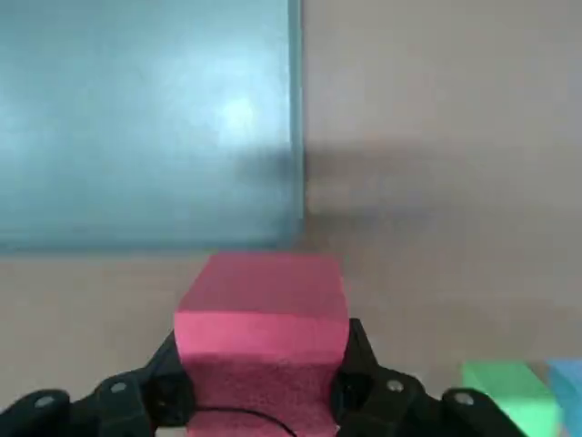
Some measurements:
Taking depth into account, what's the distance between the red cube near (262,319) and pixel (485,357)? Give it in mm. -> Approx. 364 millimetres.
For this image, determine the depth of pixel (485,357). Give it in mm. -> Approx. 376 millimetres.
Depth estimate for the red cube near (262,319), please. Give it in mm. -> Approx. 107 millimetres.
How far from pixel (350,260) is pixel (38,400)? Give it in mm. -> Approx. 285 millimetres.
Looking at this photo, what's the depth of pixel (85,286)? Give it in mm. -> Approx. 356 millimetres.
